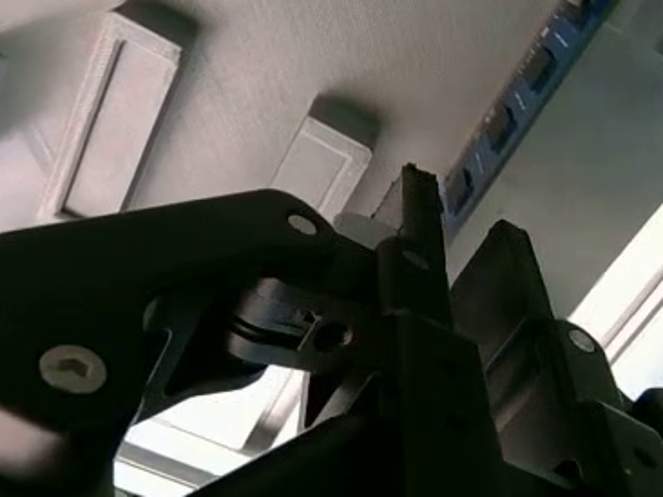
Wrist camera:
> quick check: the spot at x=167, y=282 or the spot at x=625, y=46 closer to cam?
The spot at x=167, y=282
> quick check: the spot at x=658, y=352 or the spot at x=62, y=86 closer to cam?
The spot at x=62, y=86
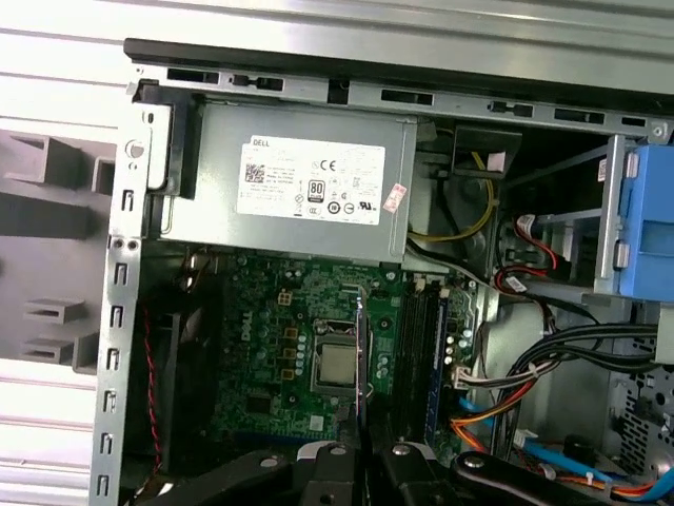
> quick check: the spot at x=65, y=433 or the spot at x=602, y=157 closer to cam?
The spot at x=602, y=157
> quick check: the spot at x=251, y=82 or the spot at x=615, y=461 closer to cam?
The spot at x=251, y=82
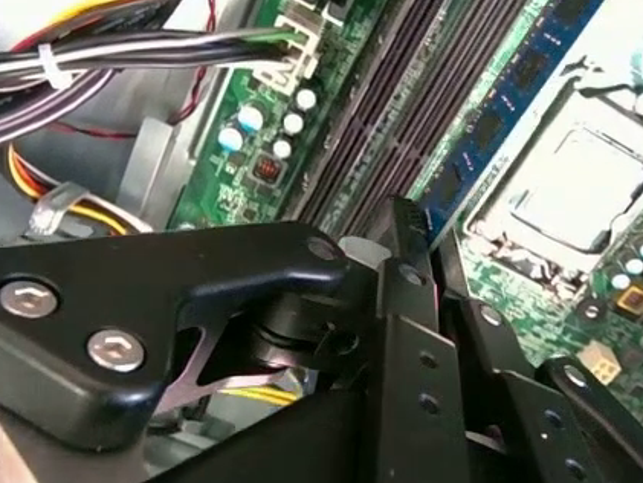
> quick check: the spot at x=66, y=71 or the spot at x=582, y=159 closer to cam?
The spot at x=66, y=71
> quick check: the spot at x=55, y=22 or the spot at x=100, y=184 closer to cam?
The spot at x=55, y=22
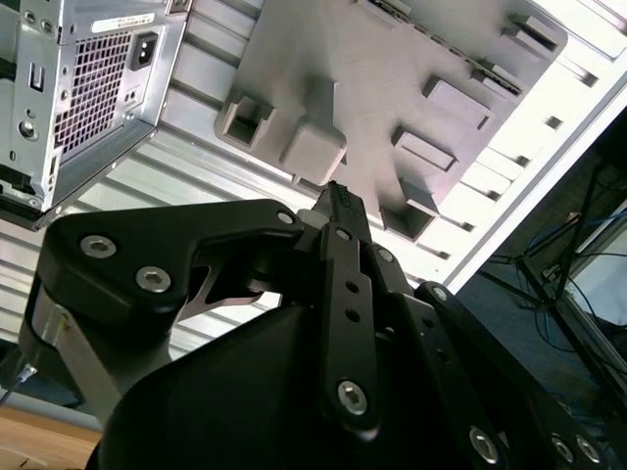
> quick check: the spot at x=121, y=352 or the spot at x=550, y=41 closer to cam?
The spot at x=121, y=352
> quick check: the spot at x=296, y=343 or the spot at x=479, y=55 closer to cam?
The spot at x=296, y=343
